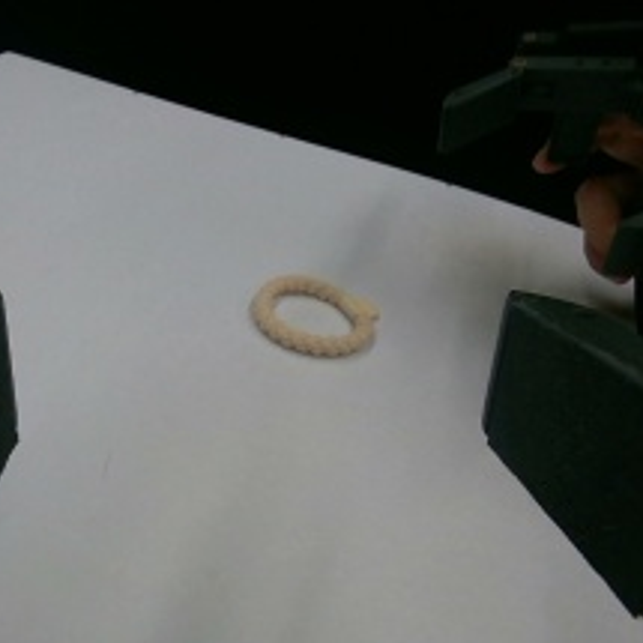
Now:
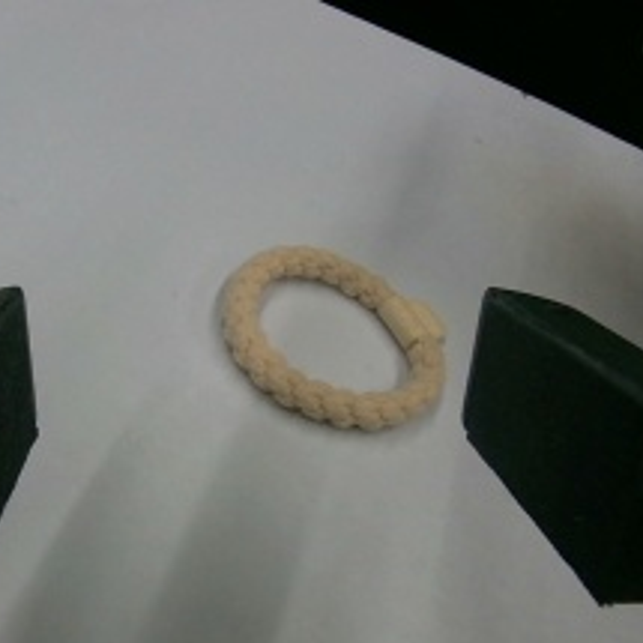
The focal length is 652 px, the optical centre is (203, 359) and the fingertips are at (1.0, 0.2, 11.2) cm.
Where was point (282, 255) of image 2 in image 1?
[283, 279]
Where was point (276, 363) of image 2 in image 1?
[281, 326]
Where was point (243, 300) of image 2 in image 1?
[265, 304]
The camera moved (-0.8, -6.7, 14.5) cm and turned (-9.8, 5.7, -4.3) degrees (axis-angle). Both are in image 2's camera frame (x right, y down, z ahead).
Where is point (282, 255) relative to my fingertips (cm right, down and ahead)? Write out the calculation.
In image 1: (283, 279)
Lens distortion: small
Corrected for the turn = (283, 279) rotated by (9.8, -5.7, 4.3) degrees = (230, 167)
Shift in y = 167 - 255 = -88 px
Pixels from centre = 167 - 359 = -192 px
Depth = (focal length * move down - pixels from centre * move ahead) / shift = (652 * (-6.7) - (-192) * 14.5) / (-88) = (-4368.4 - (-2784)) / (-88) = -1584.4 / (-88) = 18.0 cm
Right of the camera = (x - centre x) * depth / focal length = (282 - 203) * 18.0 / 652 = 2.2 cm
Down from the camera = (y - centre y) * depth / focal length = (255 - 359) * 18.0 / 652 = -2.9 cm
Offset = (right, down, depth) - fingertips = (2.2, -2.9, 18.0) - (1.0, 0.2, 11.2) = (1.2, -3.1, 6.8) cm
Would closing now pinch that exact spot? no
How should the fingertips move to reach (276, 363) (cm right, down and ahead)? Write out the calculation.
In image 1: (281, 326)
Lens distortion: small
Corrected for the turn = (281, 326) rotated by (9.8, -5.7, 4.3) degrees = (223, 216)
Shift in y = 216 - 363 = -147 px
Pixels from centre = 216 - 359 = -143 px
Depth = (focal length * move down - pixels from centre * move ahead) / shift = (652 * (-6.7) - (-143) * 14.5) / (-147) = (-4368.4 - (-2073.5)) / (-147) = -2294.9 / (-147) = 15.6 cm
Right of the camera = (x - centre x) * depth / focal length = (276 - 203) * 15.6 / 652 = 1.7 cm
Down from the camera = (y - centre y) * depth / focal length = (363 - 359) * 15.6 / 652 = 0.1 cm
Offset = (right, down, depth) - fingertips = (1.7, 0.1, 15.6) - (1.0, 0.2, 11.2) = (0.7, -0.1, 4.4) cm
Would closing now pinch that exact spot? no
